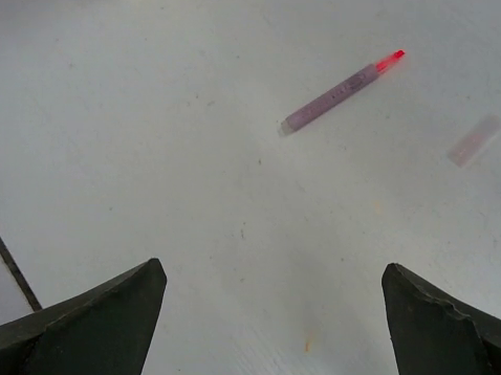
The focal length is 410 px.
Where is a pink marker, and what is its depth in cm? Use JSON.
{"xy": [313, 110], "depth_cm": 30.4}
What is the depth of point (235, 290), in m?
0.291
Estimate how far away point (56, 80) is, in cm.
36.3
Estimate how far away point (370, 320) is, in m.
0.271
